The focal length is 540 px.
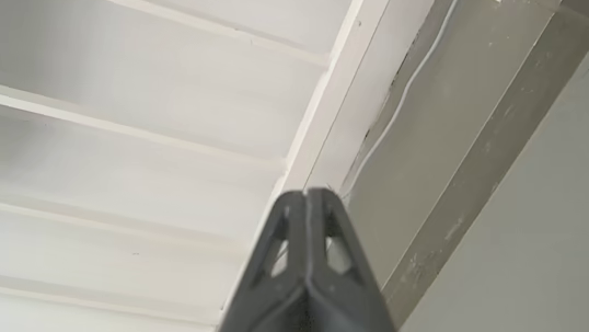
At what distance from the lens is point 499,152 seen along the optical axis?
0.739 m

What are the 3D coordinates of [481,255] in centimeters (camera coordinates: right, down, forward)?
(26.8, 12.9, 77.0)

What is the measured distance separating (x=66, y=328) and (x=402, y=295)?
2.090 ft

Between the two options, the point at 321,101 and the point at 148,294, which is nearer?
the point at 321,101

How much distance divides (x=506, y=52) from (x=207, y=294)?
2.456 ft

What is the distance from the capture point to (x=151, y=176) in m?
1.124

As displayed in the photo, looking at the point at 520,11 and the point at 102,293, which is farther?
the point at 102,293

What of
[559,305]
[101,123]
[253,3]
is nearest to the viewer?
[559,305]

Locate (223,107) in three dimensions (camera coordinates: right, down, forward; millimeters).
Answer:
(-143, -118, 1093)

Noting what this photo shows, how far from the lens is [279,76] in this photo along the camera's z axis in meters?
1.057

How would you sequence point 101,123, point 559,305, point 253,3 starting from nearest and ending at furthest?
point 559,305 < point 101,123 < point 253,3

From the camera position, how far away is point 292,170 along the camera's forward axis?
2.882 ft

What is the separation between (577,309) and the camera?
59.5cm

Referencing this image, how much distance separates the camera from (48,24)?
38.01 inches

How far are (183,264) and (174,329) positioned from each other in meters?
0.130

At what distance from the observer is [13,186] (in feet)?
3.419

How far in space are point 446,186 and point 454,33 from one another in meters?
0.253

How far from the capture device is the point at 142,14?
973mm

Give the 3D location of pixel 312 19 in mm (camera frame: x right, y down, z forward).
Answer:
(35, -279, 1018)

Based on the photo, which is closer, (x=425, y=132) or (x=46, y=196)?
(x=425, y=132)

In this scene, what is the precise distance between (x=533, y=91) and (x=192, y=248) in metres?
0.728

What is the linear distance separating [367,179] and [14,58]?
2.303 feet

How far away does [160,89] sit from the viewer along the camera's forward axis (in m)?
1.057
